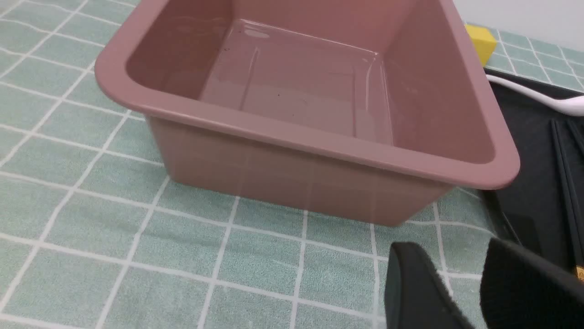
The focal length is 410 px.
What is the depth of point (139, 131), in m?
0.317
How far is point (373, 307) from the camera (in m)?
0.258
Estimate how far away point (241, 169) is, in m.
0.257
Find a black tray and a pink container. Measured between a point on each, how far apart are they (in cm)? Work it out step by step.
Black tray: pixel (538, 204), depth ≈ 35.2 cm
Pink container: pixel (317, 103), depth ≈ 39.3 cm
Difference across the image ≈ 20.7 cm
Depth difference = 39.3 − 35.2 = 4.1 cm
Straight-line distance = √(difference across the image² + depth difference²) = √(20.7² + 4.1²) = 21.1 cm
